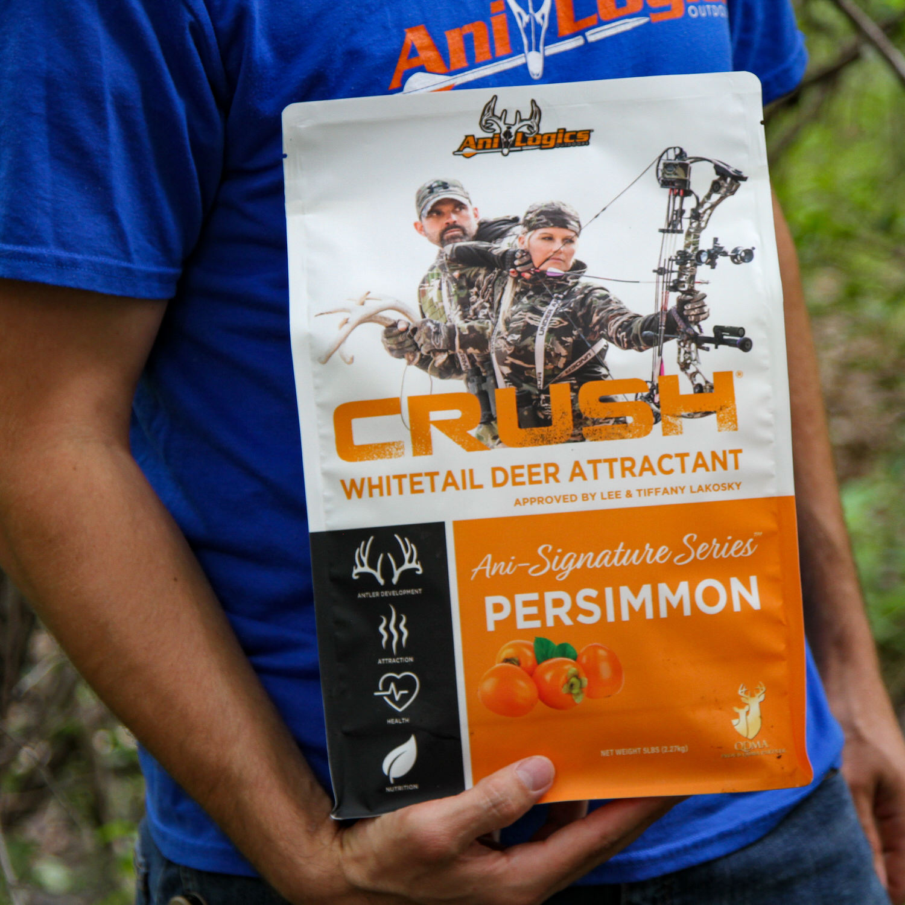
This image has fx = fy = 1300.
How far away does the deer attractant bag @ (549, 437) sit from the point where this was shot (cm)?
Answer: About 67.7 centimetres
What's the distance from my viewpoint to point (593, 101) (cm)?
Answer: About 68.1 centimetres
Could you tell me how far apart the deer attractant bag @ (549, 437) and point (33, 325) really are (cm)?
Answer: About 27.5 centimetres
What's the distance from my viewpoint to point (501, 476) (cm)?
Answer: About 67.8 centimetres
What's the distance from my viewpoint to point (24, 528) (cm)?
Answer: About 69.6 centimetres
